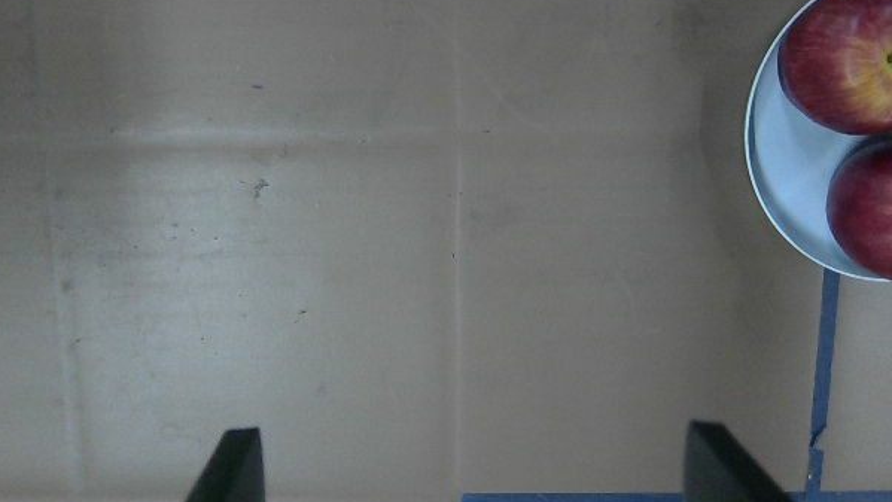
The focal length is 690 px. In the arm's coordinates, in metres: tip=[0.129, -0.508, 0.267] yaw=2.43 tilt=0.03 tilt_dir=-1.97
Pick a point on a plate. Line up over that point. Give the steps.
Plate: at (794, 155)
Going straight down, the gripper lands at: (445, 253)
Offset right in the picture ≈ 0.206 m
Offset up in the picture ≈ 0.056 m
Picture right, in the arm's axes = (cos(yaw), sin(yaw)) = (cos(2.43), sin(2.43)) = (-0.757, 0.653)
Picture up, in the arm's axes = (-sin(yaw), cos(yaw)) = (-0.653, -0.757)
Move = offset right × picture right + offset up × picture up = 0.206 × (-0.757, 0.653) + 0.056 × (-0.653, -0.757) = (-0.193, 0.092) m
Goal = tip + move = (0.129, -0.508) + (-0.193, 0.092) = (-0.064, -0.416) m
Distance to move = √((-0.193)² + 0.092²) = 0.214 m
Lined up before the move (within 0.02 m)? 0.214 ≥ 0.02, so no
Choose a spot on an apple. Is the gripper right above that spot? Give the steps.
Apple: at (834, 58)
Going straight down, the gripper lands at: (445, 253)
Offset right in the picture ≈ 0.194 m
Offset up in the picture ≈ 0.106 m
Picture right, in the arm's axes = (cos(yaw), sin(yaw)) = (cos(2.43), sin(2.43)) = (-0.757, 0.653)
Picture up, in the arm's axes = (-sin(yaw), cos(yaw)) = (-0.653, -0.757)
Move = offset right × picture right + offset up × picture up = 0.194 × (-0.757, 0.653) + 0.106 × (-0.653, -0.757) = (-0.216, 0.046) m
Goal = tip + move = (0.129, -0.508) + (-0.216, 0.046) = (-0.087, -0.462) m
Distance to move = √((-0.216)² + 0.046²) = 0.221 m
Lined up (within 0.02 m)? 0.221 ≥ 0.02, so no
